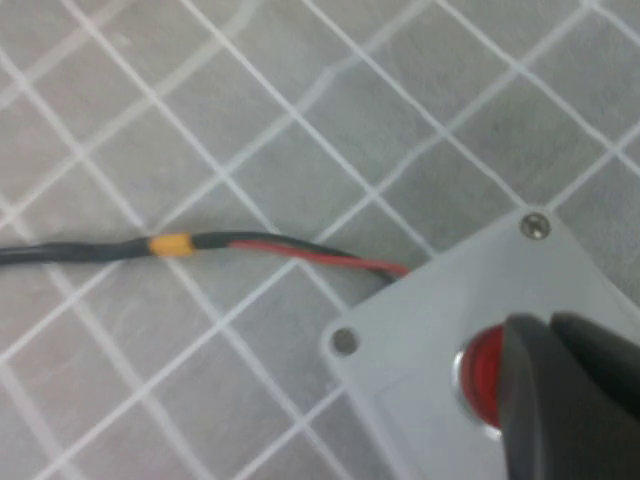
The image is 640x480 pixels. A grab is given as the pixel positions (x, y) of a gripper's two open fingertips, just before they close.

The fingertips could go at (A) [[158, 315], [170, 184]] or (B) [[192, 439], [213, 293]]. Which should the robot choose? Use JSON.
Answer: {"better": "A", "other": "misses"}

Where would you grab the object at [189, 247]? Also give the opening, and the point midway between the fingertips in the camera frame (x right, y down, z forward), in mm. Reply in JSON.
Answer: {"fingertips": [[164, 286], [167, 212]], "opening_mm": 31, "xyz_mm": [-58, 1, 242]}

